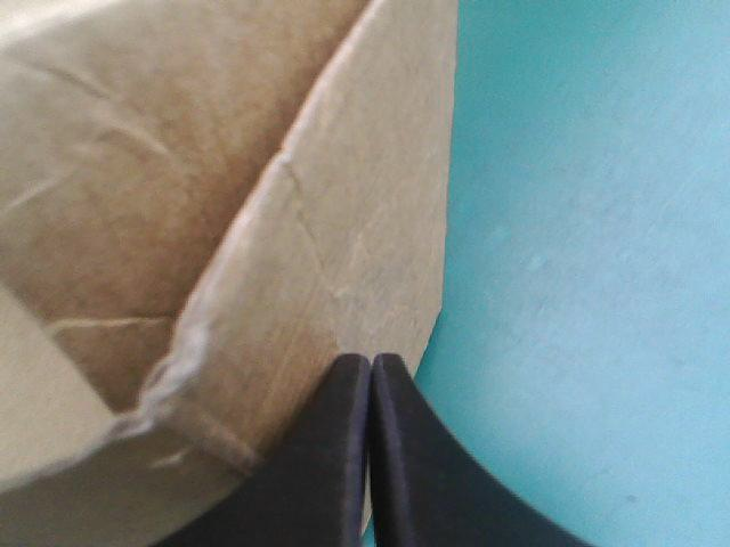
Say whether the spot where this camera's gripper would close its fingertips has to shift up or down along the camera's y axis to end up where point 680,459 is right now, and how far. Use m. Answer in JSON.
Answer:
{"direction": "down", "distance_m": 0.051}

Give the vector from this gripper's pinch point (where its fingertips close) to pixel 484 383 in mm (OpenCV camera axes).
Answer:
(51, 28, 125)

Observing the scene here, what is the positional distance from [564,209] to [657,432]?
0.103 meters

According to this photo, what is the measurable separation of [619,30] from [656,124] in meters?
0.056

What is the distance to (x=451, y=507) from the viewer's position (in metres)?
0.067

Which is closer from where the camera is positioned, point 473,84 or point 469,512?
point 469,512

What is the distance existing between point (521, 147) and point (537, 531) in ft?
0.791

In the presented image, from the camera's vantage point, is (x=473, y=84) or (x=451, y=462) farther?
(x=473, y=84)

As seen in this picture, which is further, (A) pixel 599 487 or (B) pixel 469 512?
(A) pixel 599 487

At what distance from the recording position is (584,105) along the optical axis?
28.1 cm

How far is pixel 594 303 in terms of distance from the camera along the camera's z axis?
25.0cm

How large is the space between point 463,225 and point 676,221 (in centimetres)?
9.3

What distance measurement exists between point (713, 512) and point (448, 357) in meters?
0.114

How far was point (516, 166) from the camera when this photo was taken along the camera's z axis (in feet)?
0.914

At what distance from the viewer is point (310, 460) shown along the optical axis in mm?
78

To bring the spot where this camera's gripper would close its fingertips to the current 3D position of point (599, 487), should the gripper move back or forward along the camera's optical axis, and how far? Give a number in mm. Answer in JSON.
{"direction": "forward", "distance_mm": 103}

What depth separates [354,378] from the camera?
0.104m

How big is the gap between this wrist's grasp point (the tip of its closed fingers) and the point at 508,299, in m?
0.150

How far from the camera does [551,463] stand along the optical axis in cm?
23.2

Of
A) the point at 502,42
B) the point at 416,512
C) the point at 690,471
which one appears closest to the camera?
the point at 416,512

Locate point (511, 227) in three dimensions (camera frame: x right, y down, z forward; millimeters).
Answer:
(70, -9, 269)

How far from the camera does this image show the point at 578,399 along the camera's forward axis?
237mm

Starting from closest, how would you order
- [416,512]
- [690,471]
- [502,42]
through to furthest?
[416,512]
[690,471]
[502,42]

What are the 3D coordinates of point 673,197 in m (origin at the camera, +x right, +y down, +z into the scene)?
(0.140, -0.022, 0.258)

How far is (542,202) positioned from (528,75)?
0.233 ft

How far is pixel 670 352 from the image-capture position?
0.774 feet

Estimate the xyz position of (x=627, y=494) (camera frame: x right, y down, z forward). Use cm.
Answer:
(10.3, 9.7, 22.2)
